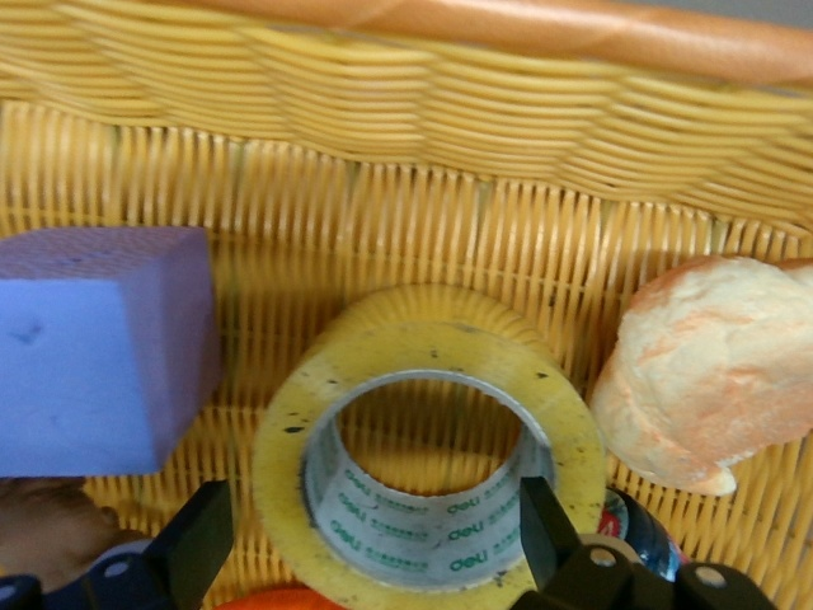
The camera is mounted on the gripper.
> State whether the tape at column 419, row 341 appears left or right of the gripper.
Right
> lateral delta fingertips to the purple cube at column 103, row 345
Left 2.8in
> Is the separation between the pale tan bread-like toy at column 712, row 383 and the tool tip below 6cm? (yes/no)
No
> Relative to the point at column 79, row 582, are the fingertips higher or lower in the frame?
Higher
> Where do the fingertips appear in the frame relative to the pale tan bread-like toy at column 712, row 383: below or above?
Below
